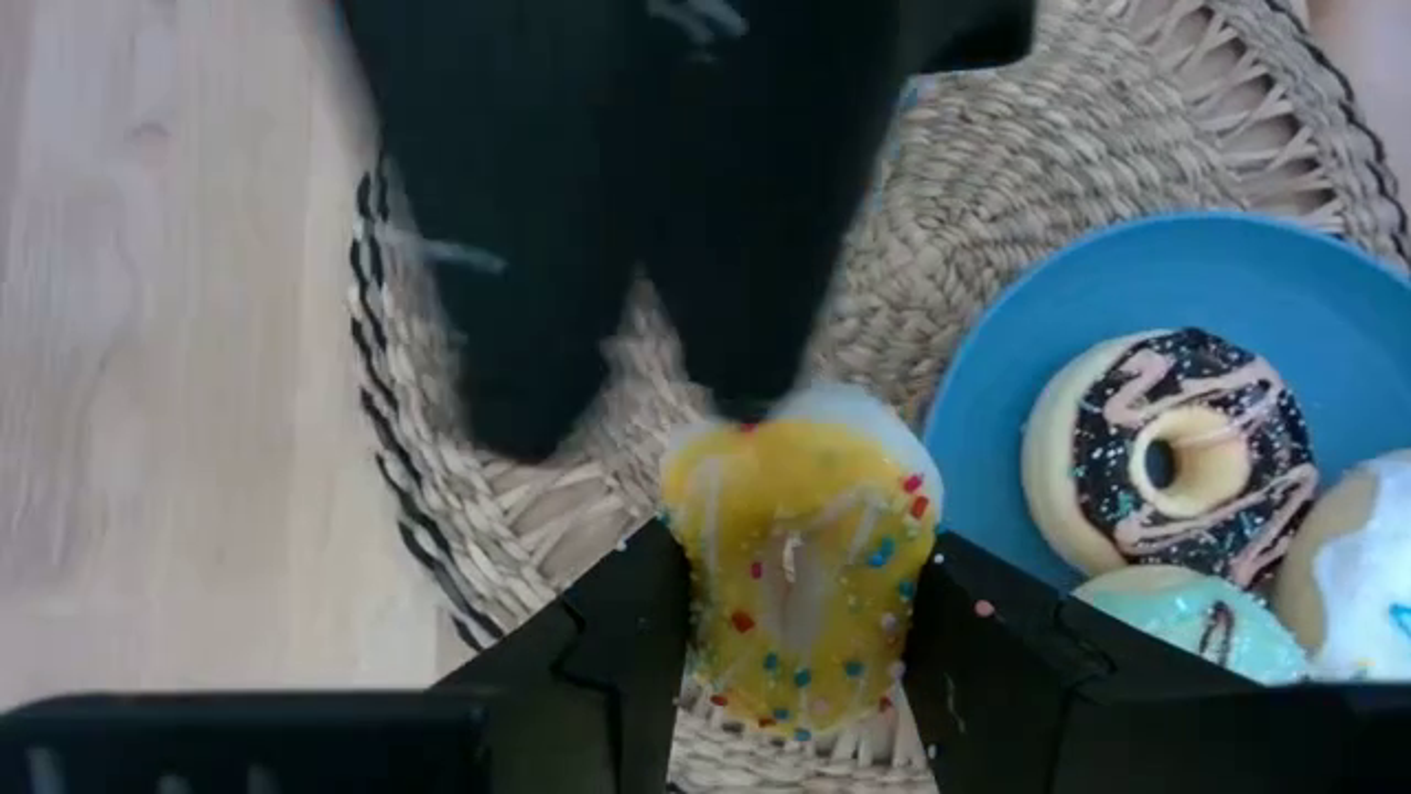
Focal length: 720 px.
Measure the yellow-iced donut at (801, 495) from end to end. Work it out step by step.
Physical span ≈ 4.3 cm
Edge pixels: (786, 403), (844, 722)
Apparent span = √((844 − 786)² + (722 − 403)²) = 324 px
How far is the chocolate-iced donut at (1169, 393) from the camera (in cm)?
20.3
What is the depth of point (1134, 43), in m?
0.26
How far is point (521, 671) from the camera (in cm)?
6.0
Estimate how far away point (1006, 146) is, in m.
0.25
